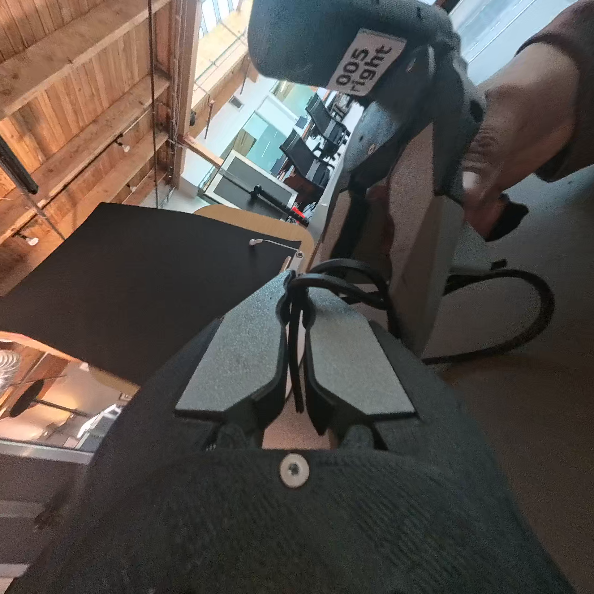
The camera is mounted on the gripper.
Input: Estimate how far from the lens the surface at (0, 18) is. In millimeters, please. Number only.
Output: 2138
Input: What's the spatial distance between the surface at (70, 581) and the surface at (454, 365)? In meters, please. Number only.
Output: 0.223
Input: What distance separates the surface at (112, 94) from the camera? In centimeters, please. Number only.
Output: 378.7
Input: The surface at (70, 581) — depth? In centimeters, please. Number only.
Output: 3.8
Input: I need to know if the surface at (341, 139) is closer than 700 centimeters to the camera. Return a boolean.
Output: true
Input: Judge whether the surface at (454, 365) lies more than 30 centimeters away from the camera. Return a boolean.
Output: false
